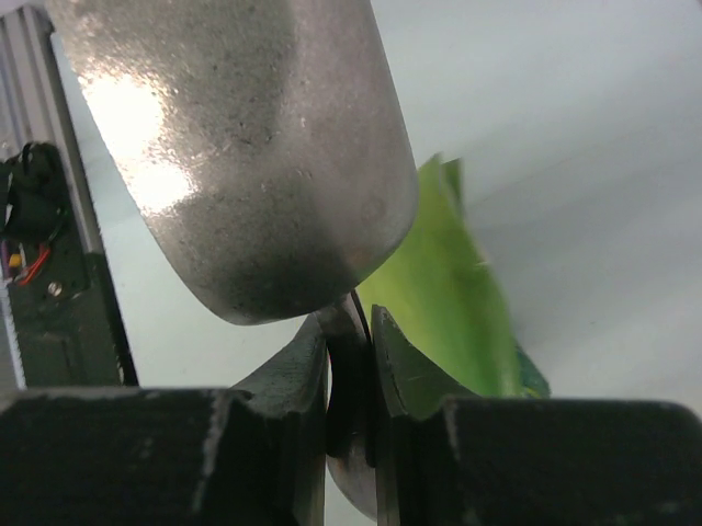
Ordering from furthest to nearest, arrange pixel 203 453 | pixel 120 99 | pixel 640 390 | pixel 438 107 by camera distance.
pixel 438 107 → pixel 640 390 → pixel 120 99 → pixel 203 453

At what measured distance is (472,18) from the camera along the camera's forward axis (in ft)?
1.55

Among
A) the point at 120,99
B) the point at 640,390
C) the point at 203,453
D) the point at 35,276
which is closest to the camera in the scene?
the point at 203,453

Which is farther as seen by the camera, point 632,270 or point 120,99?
point 632,270

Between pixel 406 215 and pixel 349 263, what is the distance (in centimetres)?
1.9

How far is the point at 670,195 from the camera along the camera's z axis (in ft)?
1.35

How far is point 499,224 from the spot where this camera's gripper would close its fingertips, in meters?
0.33

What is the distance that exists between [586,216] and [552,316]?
0.10 m

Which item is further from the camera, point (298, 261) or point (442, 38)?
point (442, 38)

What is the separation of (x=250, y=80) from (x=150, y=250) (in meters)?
0.47

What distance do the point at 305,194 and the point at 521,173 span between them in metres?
0.41

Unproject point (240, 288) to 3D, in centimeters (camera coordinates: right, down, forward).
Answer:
(-2.4, 0.5, 8.9)

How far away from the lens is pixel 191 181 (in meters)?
0.08

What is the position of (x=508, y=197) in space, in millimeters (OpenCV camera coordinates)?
(156, -70, 437)

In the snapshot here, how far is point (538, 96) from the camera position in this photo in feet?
1.47

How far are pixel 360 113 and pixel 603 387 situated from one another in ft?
1.35

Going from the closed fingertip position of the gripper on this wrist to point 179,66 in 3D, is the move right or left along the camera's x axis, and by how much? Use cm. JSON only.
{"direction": "left", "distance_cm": 3.0}

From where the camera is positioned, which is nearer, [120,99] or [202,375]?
[120,99]

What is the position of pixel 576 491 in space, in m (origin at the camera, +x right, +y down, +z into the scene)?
(0.015, 0.016, 0.030)

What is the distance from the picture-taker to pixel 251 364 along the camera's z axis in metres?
0.46

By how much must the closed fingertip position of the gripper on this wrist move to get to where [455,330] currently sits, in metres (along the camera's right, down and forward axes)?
(0.046, 0.012, 0.043)

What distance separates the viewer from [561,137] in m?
0.44

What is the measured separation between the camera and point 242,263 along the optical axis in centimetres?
8.7

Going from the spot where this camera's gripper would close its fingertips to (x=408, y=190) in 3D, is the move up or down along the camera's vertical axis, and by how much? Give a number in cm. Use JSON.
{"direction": "up", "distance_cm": 3.5}

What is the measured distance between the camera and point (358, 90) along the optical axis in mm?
87

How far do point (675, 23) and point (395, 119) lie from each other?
1.680 ft

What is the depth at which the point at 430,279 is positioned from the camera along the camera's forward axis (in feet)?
0.64
